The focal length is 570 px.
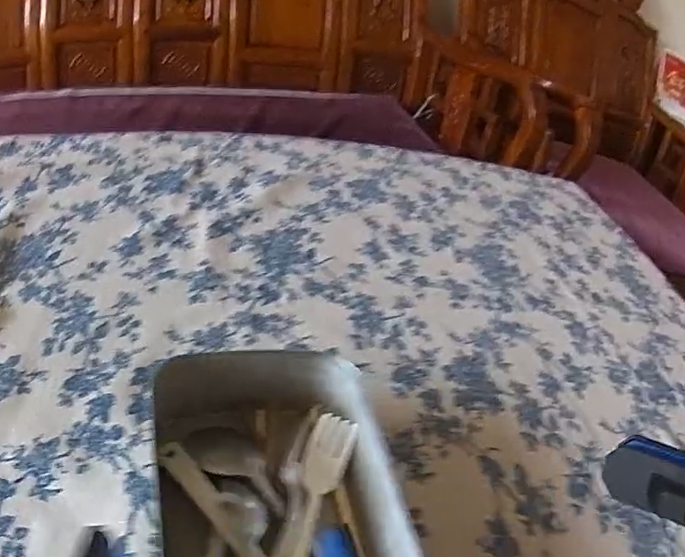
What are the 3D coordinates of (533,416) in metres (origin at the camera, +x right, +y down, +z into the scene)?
(0.155, 0.101, 0.422)

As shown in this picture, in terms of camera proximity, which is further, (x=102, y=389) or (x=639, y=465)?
(x=102, y=389)

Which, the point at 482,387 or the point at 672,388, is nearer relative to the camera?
the point at 482,387

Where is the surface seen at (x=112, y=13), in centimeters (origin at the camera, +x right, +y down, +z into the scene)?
(-49.3, -65.5, 115.9)

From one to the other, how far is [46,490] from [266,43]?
1.231 metres

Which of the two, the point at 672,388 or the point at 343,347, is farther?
the point at 672,388

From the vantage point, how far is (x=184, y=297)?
44.0 centimetres

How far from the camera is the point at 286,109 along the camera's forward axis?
1.199 meters

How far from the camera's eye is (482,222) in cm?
67.9

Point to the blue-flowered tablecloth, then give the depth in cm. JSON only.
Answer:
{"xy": [313, 252], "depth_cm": 53.5}

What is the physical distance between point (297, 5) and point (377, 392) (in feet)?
3.792

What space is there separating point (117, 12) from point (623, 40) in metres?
1.422

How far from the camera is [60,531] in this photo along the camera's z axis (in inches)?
10.08

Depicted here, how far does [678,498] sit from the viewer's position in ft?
0.479

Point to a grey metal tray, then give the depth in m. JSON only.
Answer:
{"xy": [382, 471], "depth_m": 0.288}

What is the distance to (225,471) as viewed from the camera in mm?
298

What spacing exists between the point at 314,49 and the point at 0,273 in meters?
1.088

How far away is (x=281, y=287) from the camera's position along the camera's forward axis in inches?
18.61

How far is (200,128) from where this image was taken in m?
1.040
